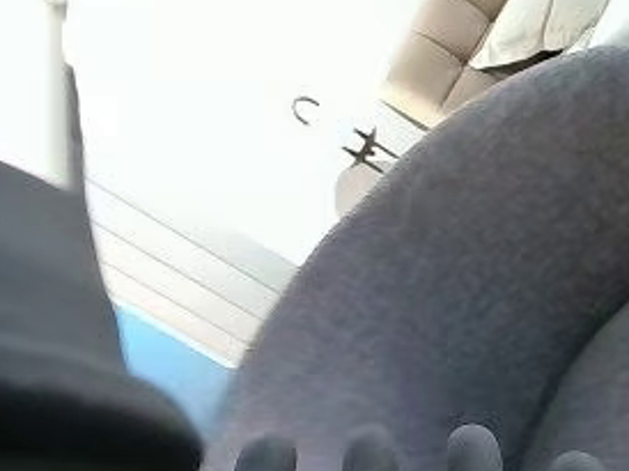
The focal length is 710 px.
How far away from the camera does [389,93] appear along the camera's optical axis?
220.3 cm

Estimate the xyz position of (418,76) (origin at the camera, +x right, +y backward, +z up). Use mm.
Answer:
(325, -2230, 481)

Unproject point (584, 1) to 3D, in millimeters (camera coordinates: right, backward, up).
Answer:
(777, -2070, 667)

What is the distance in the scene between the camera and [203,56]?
211.4 cm

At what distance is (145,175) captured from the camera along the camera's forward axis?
204.3cm

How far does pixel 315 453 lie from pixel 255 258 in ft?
4.312

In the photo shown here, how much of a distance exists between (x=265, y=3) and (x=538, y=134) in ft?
4.854

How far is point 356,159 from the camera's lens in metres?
2.077

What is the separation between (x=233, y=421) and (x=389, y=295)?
0.258 metres

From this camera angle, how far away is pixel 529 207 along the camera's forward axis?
0.879m

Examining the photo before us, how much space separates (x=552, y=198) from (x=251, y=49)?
1.438 m

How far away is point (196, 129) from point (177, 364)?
1174mm

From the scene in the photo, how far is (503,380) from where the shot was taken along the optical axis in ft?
2.908

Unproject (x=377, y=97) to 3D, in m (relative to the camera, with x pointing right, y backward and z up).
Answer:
(0.194, -2.179, 0.407)

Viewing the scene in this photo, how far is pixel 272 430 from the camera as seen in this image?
2.605 feet

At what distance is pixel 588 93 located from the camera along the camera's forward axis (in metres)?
0.778

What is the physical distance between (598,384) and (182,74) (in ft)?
5.243

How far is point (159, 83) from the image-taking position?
2.083 metres
